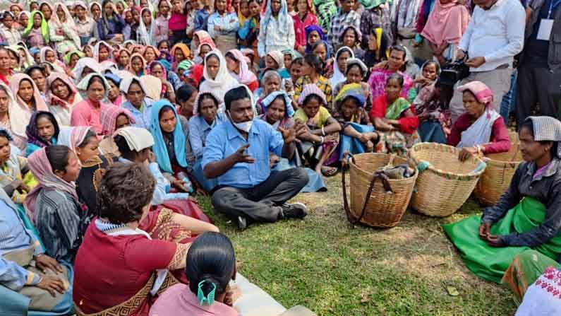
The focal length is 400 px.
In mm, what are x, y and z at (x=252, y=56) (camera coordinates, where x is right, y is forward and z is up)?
(-570, 8164, 2036)

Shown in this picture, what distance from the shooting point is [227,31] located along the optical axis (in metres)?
8.45

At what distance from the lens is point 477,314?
9.23 feet

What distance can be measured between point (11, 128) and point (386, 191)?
4286mm

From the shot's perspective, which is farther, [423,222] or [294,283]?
[423,222]

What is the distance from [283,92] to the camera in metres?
4.96

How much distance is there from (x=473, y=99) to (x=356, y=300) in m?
2.68

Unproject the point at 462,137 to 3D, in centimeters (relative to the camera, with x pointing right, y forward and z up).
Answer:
(207, 461, 23)

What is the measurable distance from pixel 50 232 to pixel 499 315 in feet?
10.5

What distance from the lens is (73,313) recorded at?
274cm

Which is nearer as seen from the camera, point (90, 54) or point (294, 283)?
point (294, 283)

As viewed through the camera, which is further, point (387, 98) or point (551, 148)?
point (387, 98)

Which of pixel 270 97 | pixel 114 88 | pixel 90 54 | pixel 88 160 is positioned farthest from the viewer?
pixel 90 54

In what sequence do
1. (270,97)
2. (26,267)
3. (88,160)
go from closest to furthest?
(26,267)
(88,160)
(270,97)

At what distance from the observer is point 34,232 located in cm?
294

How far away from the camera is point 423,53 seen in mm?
6949

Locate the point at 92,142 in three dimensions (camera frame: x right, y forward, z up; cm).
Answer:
(-164, 354, 14)

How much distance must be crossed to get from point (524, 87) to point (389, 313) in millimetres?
4127

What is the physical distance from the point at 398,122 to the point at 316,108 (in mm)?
1048

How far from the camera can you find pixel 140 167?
89.0 inches

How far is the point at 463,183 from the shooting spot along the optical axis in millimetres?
3701

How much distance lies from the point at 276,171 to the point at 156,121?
1.51m

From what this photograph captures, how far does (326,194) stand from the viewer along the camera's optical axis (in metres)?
4.67
